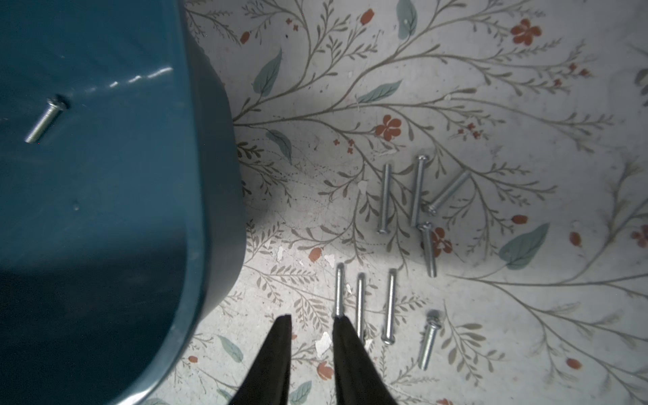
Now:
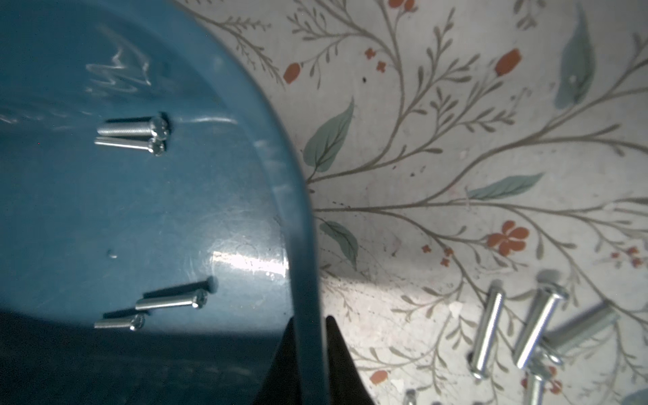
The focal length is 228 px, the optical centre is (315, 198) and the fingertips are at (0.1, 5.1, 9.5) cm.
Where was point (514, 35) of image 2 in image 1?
[368, 2]
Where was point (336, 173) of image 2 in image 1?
[273, 96]
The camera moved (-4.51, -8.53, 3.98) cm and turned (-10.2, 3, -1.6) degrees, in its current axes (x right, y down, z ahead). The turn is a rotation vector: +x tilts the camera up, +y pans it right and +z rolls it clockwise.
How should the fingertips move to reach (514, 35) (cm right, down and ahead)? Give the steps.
Match in image 1: (368, 2)
Lens distortion: small
Corrected for the turn = (368, 2) rotated by (10.2, -3, 1.6) degrees = (372, -77)
Disparity in x = 372 - 514 = -142 px
Pixels from centre = 372 - 315 = 57 px
Depth = (focal length * move right - pixels from centre * move ahead) / disparity = (228 * (-4.51) - 57 * 3.98) / (-142) = (-1028.28 - 226.86) / (-142) = -1255.14 / (-142) = 8.8 cm
Right of the camera ~ 7.7 cm
Down from the camera ~ -6.0 cm
From the fingertips = (right, down, depth) - fingertips = (7.7, -6.0, 8.8) - (0.1, 5.1, 9.5) = (7.6, -11.1, -0.7) cm
Between the fingers? no
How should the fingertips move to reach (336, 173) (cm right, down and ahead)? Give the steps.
Match in image 1: (273, 96)
Lens distortion: small
Corrected for the turn = (273, 96) rotated by (10.2, -3, 1.6) degrees = (259, 39)
Disparity in y = 39 - 173 = -134 px
Pixels from centre = 39 - 198 = -159 px
Depth = (focal length * move down - pixels from centre * move ahead) / disparity = (228 * (-8.53) - (-159) * 3.98) / (-134) = (-1944.84 - (-632.82)) / (-134) = -1312.02 / (-134) = 9.8 cm
Right of the camera = (x - centre x) * depth / focal length = (336 - 315) * 9.8 / 228 = 0.9 cm
Down from the camera = (y - centre y) * depth / focal length = (173 - 198) * 9.8 / 228 = -1.1 cm
From the fingertips = (right, down, depth) - fingertips = (0.9, -1.1, 9.8) - (0.1, 5.1, 9.5) = (0.8, -6.2, 0.3) cm
Between the fingers? no
